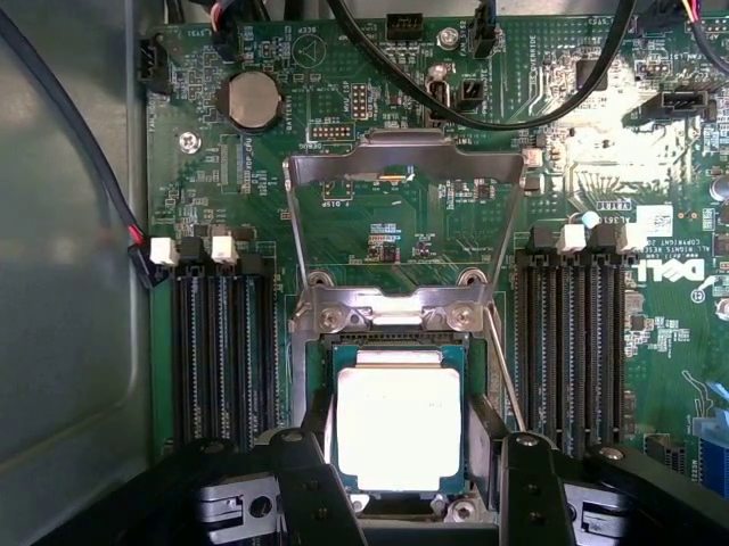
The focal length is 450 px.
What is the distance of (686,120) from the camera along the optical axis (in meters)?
0.160

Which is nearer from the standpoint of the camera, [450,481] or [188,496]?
[188,496]

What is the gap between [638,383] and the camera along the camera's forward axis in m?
0.163

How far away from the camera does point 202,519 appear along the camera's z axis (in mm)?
89

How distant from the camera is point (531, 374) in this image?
6.34 inches

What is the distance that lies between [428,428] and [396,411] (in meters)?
0.012

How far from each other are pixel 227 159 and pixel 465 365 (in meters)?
0.113

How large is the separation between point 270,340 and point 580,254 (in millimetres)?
111

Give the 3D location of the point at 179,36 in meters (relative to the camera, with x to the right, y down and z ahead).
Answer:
(-0.068, -0.089, 0.163)

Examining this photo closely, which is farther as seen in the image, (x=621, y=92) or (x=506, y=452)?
(x=621, y=92)

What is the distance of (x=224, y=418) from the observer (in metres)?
0.163

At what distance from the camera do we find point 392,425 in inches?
5.69

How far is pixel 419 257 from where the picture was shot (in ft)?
0.535

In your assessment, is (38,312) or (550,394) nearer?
(38,312)

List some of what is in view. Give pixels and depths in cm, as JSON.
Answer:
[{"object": "motherboard socket", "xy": [396, 330], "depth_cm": 15.7}, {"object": "cpu", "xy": [399, 427], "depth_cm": 14.4}]

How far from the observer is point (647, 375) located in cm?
16.3

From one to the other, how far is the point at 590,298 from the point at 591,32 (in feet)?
0.316

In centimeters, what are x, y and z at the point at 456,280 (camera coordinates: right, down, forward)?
(3.3, 0.1, 16.3)
